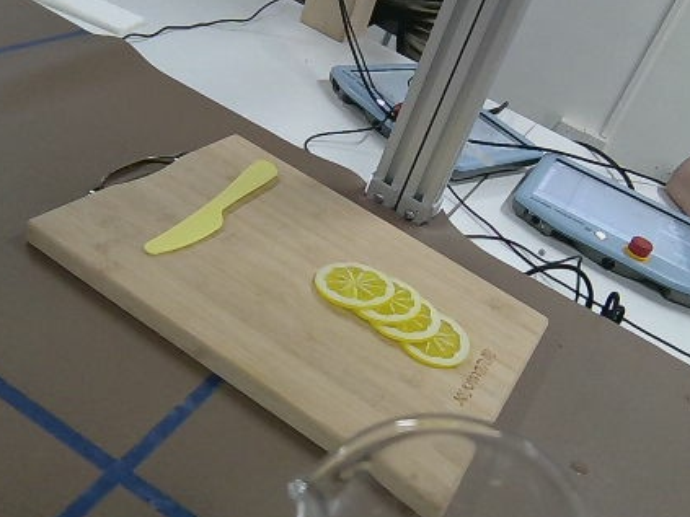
distance from camera to the spot at (193,13): 122.9 cm.
farther item, the spot at (17,36) vs the spot at (74,160): The spot at (17,36).
the spot at (15,508) z-depth: 37.5 cm.
spatial distance the spot at (436,54) to the spot at (685,439): 36.1 cm.
distance the spot at (496,5) to the spot at (193,13): 77.3 cm.
the spot at (436,54) depth: 61.5 cm.
estimated depth of the spot at (496,5): 58.0 cm.
